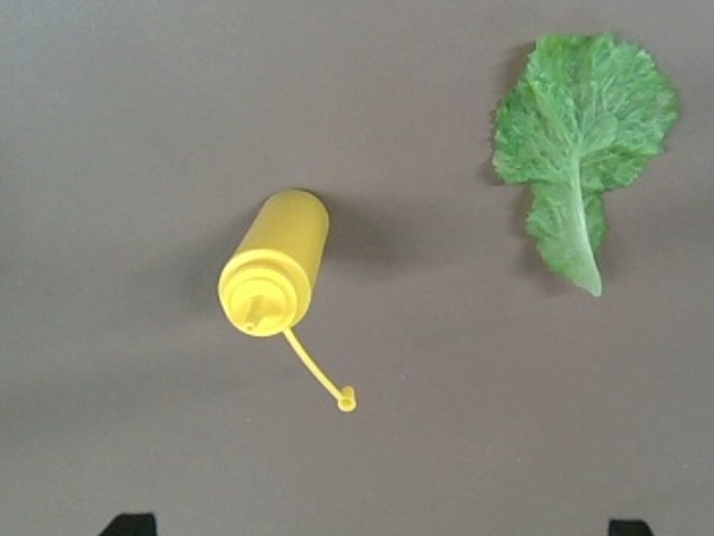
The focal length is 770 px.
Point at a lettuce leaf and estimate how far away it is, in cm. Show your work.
Location: (586, 115)
Edge pixels: (533, 237), (619, 40)
Size in the image = sqrt((619 - 533)^2 + (237 - 40)^2) = 215 px
Physical size ≈ 14.1 cm
Depth = focal length * physical size / size in the image = 770 * 14.1 / 215 = 50.5 cm
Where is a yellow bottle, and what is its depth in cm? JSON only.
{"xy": [269, 273], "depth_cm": 38.5}
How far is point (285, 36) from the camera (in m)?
0.486
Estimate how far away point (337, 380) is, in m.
0.572
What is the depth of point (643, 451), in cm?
61.0
